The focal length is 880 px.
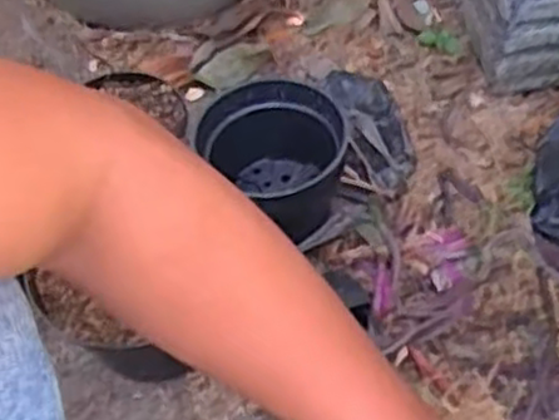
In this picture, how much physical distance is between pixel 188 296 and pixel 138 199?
0.052 m

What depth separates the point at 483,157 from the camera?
36.43 inches

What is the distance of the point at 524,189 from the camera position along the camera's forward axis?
35.15 inches

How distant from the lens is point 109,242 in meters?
0.341

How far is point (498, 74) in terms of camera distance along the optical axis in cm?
95.0

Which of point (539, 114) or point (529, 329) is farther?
point (539, 114)

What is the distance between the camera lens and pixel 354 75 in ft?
3.171

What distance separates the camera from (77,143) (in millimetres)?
326

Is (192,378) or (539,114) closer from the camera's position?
(192,378)

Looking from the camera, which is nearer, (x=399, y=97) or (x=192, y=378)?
(x=192, y=378)

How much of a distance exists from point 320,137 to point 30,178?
574 mm

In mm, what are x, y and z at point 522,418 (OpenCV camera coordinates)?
(201, 171, 754)

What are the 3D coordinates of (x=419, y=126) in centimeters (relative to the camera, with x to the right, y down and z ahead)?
(15.1, -9.1, 94.9)

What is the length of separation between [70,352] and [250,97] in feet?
0.940

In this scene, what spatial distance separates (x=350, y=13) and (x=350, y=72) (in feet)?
0.331

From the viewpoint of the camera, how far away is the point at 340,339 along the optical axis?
41.3 centimetres

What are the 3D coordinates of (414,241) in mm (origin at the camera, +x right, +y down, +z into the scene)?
(127, 29, 843)

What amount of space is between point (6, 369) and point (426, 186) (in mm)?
619

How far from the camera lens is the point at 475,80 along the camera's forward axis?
39.19 inches

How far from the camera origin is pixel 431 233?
854mm

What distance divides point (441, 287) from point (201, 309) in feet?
1.587
